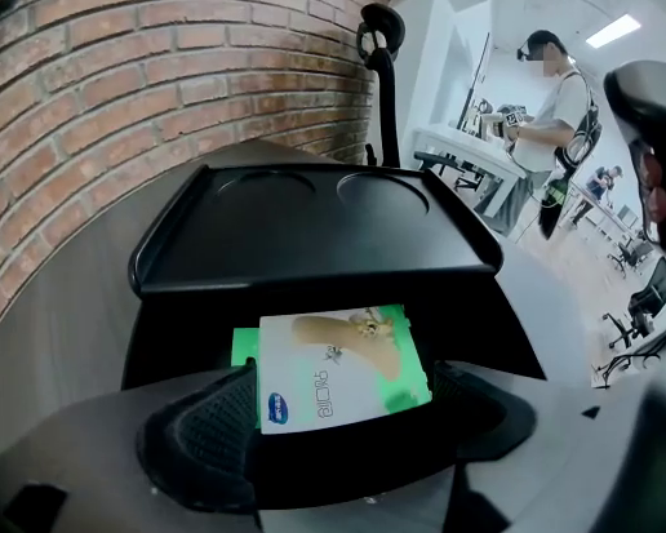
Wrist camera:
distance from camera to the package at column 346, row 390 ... 11 centimeters.
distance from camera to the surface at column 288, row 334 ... 12 centimeters.
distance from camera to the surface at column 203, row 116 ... 33 centimeters.
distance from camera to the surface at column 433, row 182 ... 18 centimeters.
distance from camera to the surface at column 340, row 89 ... 59 centimeters.
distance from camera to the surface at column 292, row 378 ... 11 centimeters.
